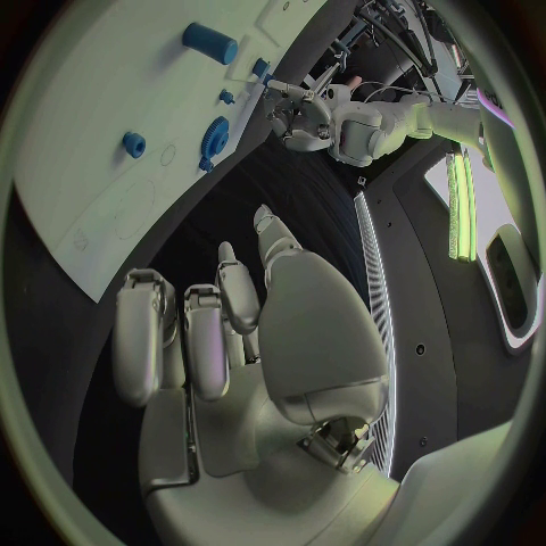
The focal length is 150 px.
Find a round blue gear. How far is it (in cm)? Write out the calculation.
Pixel: (216, 135)
Opposite edges: (205, 158), (225, 119)
Size in the image = √((225 - 205)² + (158 - 119)²) = 44 px
Real size ≈ 6.0 cm
Distance from the camera = focal length · real size / size in the image = 150 · 6.0 / 44 = 20.5 cm
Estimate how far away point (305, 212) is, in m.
1.279
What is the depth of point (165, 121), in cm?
9.9
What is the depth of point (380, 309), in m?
1.385
